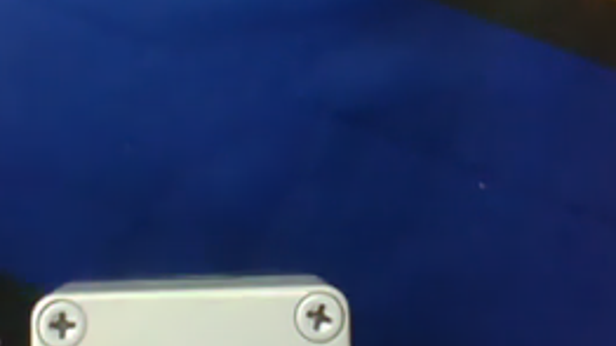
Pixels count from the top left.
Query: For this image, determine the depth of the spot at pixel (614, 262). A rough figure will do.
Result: 48 cm
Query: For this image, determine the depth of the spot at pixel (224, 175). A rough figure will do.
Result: 47 cm
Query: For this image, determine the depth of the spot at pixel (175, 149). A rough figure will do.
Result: 47 cm
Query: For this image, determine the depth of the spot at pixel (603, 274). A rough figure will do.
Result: 48 cm
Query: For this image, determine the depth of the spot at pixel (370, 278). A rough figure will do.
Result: 48 cm
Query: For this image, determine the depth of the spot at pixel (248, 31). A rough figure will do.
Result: 47 cm
